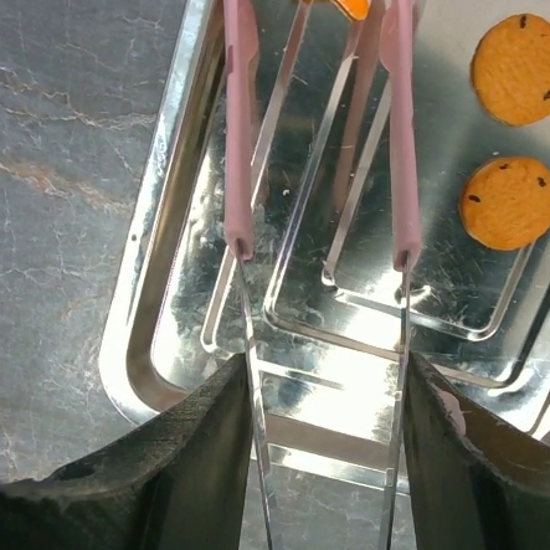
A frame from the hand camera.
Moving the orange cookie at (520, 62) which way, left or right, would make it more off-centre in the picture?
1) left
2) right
2) right

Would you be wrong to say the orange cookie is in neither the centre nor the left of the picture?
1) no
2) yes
1) no

